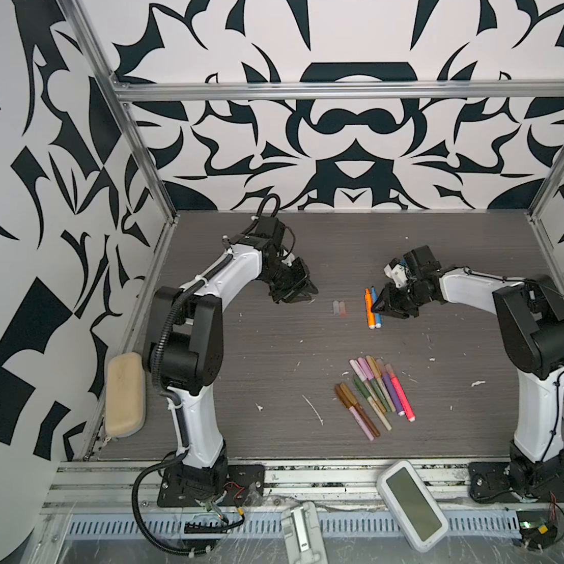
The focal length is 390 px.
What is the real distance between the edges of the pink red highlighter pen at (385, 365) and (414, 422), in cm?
13.4
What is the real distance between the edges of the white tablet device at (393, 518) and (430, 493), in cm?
8.0
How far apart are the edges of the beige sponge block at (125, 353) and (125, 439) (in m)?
0.18
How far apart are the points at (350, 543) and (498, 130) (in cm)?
101.4
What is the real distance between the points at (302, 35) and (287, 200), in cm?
50.2
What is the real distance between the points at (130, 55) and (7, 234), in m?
0.50
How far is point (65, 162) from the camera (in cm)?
80.9
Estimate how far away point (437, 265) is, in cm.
84.6
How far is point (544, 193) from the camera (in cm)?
119.1
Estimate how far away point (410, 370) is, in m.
0.91
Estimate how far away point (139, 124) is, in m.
1.03
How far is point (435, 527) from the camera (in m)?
0.67
